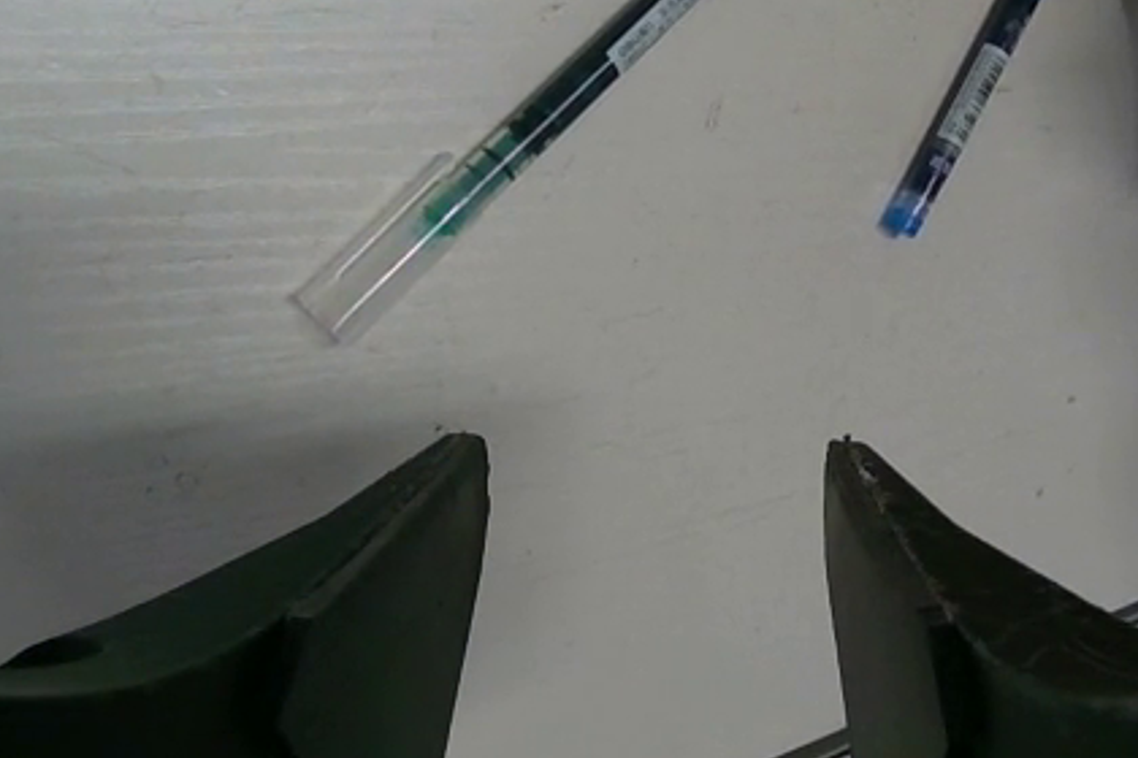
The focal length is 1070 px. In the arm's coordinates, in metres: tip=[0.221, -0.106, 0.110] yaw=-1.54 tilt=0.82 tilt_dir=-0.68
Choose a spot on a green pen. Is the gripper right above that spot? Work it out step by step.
Green pen: at (575, 90)
Spot straight below the gripper: (401, 310)
Error right in the picture ~ 0.040 m
Error up in the picture ~ 0.044 m
Picture right, in the arm's axes = (cos(yaw), sin(yaw)) = (cos(-1.54), sin(-1.54)) = (0.031, -1.000)
Picture up, in the arm's axes = (-sin(yaw), cos(yaw)) = (1.000, 0.031)
Move = error right * picture right + error up * picture up = 0.040 * (0.031, -1.000) + 0.044 * (1.000, 0.031) = (0.045, -0.039) m
Goal = tip + move = (0.221, -0.106) + (0.045, -0.039) = (0.266, -0.145) m
Length of the move = sqrt(0.045**2 + (-0.039)**2) = 0.060 m
Lined up (within 0.02 m)? 0.060 >= 0.02, so no
